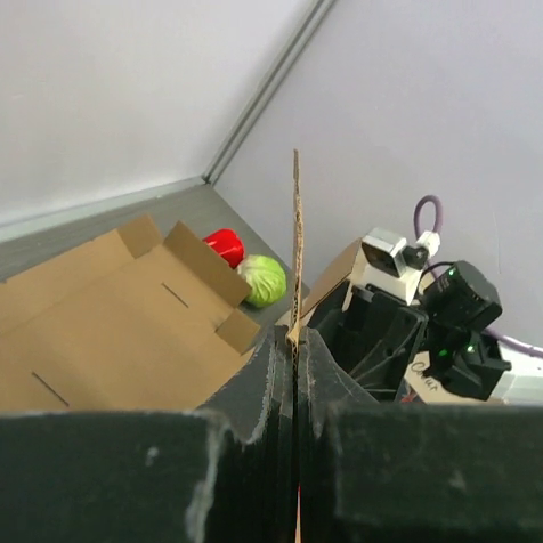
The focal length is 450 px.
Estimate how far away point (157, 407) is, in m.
0.609
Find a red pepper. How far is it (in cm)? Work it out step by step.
Pixel: (224, 240)
Edge pixels: (215, 232), (242, 258)
Size in pixels = √((242 - 215)² + (258 - 232)²) = 37 px
Real size ≈ 6.9 cm
Distance from the camera = focal length × real size / size in pixels = 450 × 6.9 / 37 = 83.9 cm
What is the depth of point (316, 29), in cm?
84.9
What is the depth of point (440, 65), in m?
0.780
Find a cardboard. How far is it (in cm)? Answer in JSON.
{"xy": [130, 322], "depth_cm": 66.8}
